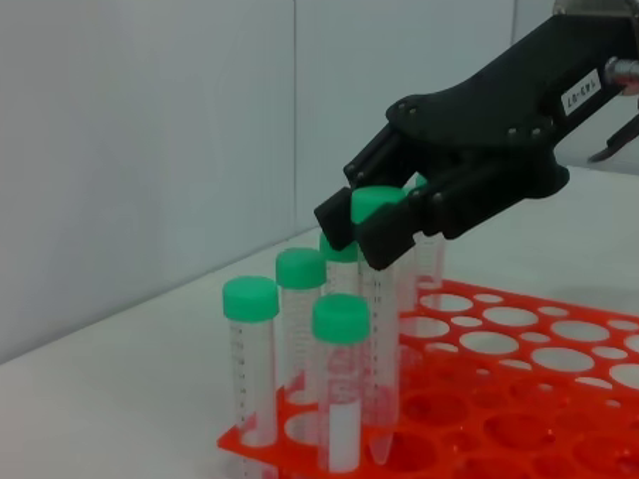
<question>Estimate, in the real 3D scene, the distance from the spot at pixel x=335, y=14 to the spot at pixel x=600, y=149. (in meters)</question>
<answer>0.386 meters</answer>
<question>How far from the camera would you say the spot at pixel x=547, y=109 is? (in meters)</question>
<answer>0.348 meters</answer>
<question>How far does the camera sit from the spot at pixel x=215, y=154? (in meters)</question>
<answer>0.626 meters</answer>
